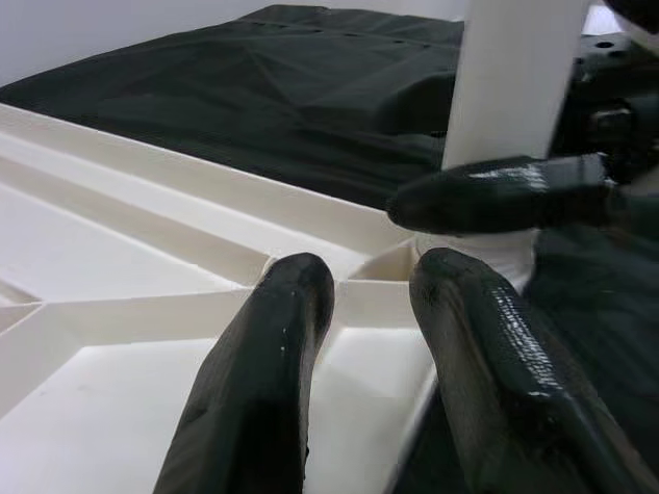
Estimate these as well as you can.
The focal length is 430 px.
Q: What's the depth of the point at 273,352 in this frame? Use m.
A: Roughly 0.062 meters.
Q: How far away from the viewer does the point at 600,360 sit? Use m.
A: Roughly 0.181 meters.
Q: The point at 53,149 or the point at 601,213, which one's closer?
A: The point at 601,213.
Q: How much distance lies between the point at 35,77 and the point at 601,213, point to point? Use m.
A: Roughly 0.532 meters.
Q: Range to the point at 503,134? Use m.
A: Roughly 0.137 meters.
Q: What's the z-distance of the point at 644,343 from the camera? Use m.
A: Roughly 0.185 meters.
